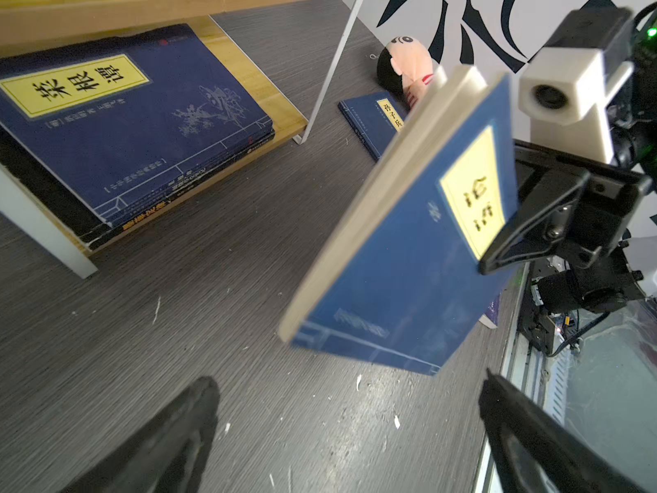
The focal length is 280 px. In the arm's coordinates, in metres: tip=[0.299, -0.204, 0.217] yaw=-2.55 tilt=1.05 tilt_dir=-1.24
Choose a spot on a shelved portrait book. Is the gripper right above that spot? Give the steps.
Shelved portrait book: pixel (446, 213)
Going straight down, the gripper lands at: (255, 403)
Offset right in the picture ≈ 0.042 m
Offset up in the picture ≈ 0.069 m
Picture right, in the arm's axes = (cos(yaw), sin(yaw)) = (cos(-2.55), sin(-2.55)) = (-0.830, -0.558)
Picture up, in the arm's axes = (-sin(yaw), cos(yaw)) = (0.558, -0.830)
Move = offset right × picture right + offset up × picture up = 0.042 × (-0.830, -0.558) + 0.069 × (0.558, -0.830) = (0.004, -0.081) m
Goal = tip + move = (0.299, -0.204) + (0.004, -0.081) = (0.303, -0.285) m
Distance to move = √(0.004² + (-0.081)²) = 0.081 m
Lined up (within 0.02 m)? 0.081 ≥ 0.02, so no
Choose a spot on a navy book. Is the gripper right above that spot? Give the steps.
Navy book: pixel (131, 114)
Going straight down, the gripper lands at: (255, 403)
Offset right in the picture ≈ -0.149 m
Offset up in the picture ≈ 0.203 m
Picture right, in the arm's axes = (cos(yaw), sin(yaw)) = (cos(-2.55), sin(-2.55)) = (-0.830, -0.558)
Picture up, in the arm's axes = (-sin(yaw), cos(yaw)) = (0.558, -0.830)
Move = offset right × picture right + offset up × picture up = -0.149 × (-0.830, -0.558) + 0.203 × (0.558, -0.830) = (0.237, -0.085) m
Goal = tip + move = (0.299, -0.204) + (0.237, -0.085) = (0.536, -0.289) m
Distance to move = √(0.237² + (-0.085)²) = 0.252 m
Lined up (within 0.02 m)? 0.252 ≥ 0.02, so no
